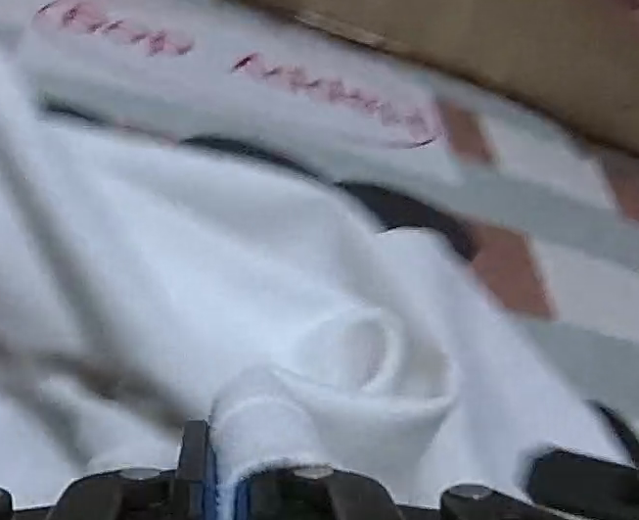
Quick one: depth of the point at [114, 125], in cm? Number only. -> 36.4
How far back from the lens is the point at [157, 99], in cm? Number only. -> 39.3
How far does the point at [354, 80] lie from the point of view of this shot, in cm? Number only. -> 50.5
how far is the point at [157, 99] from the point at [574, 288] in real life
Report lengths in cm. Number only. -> 28.9
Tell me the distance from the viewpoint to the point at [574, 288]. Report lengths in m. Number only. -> 0.465
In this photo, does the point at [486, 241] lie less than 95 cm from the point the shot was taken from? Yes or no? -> Yes
